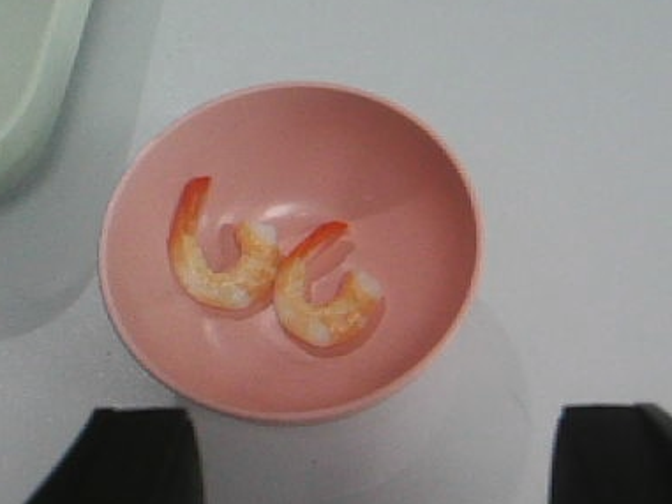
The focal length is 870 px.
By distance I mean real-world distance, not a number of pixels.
The Euclidean distance from point (540, 83) to point (401, 138) measures 10.8 cm.
The distance between the camera and point (380, 252) comes out to 34.9 cm.
Between point (540, 83) and point (251, 96), the one closer to the camera is point (251, 96).
Along the camera's viewing axis, point (307, 323) is 33.9 cm out.
The distance from point (380, 252) to point (253, 397) is 7.8 cm.
